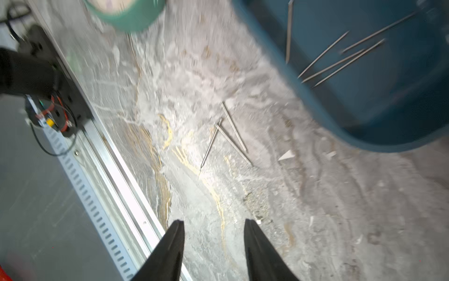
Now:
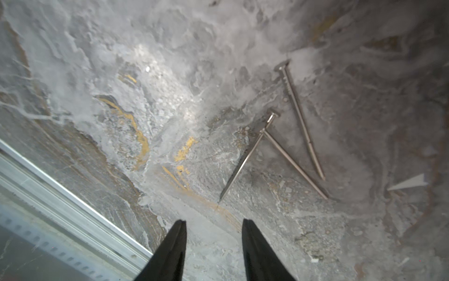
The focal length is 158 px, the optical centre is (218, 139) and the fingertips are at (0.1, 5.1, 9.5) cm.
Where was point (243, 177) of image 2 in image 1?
[211, 153]
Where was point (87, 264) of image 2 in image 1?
[110, 233]
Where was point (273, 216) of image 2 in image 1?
[228, 180]
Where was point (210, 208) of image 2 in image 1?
[196, 174]
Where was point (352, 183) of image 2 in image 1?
[261, 156]
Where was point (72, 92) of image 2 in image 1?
[148, 111]
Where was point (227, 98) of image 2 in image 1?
[205, 115]
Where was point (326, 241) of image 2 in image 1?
[260, 201]
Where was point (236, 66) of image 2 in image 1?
[208, 103]
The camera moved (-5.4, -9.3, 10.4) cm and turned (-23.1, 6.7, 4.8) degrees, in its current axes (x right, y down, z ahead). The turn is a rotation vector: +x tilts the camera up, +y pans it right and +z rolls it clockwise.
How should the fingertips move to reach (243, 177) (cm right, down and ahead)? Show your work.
In image 1: (211, 153)
Lens distortion: small
With the camera's turn undone = (211, 153) rotated by (23.1, -6.7, -4.8) degrees = (190, 89)
Disparity in y = 89 - 177 = -88 px
Pixels from centre = 89 - 139 = -50 px
Depth = (focal length · move down - pixels from centre · move ahead) / disparity = (158 · (-9.3) - (-50) · 10.4) / (-88) = (-1469.4 - (-520)) / (-88) = -949.4 / (-88) = 10.8 cm
Right of the camera = (x - centre x) · depth / focal length = (243 - 218) · 10.8 / 158 = 1.7 cm
Down from the camera = (y - centre y) · depth / focal length = (177 - 139) · 10.8 / 158 = 2.6 cm
Offset = (right, down, depth) - fingertips = (1.7, 2.6, 10.8) - (0.1, 5.1, 9.5) = (1.6, -2.5, 1.3) cm
Between the fingers? no
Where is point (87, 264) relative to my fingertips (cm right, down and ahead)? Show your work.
In image 1: (110, 233)
Lens distortion: small
With the camera's turn undone = (110, 233) rotated by (23.1, -6.7, -4.8) degrees = (105, 173)
Disparity in y = 173 - 264 = -91 px
Pixels from centre = 173 - 139 = 34 px
Depth = (focal length · move down - pixels from centre · move ahead) / disparity = (158 · (-9.3) - 34 · 10.4) / (-91) = (-1469.4 - 353.6) / (-91) = -1823 / (-91) = 20.0 cm
Right of the camera ≈ -16.7 cm
Down from the camera ≈ 14.9 cm
Offset = (right, down, depth) - fingertips = (-16.7, 14.9, 20.0) - (0.1, 5.1, 9.5) = (-16.8, 9.8, 10.5) cm
Between the fingers? no
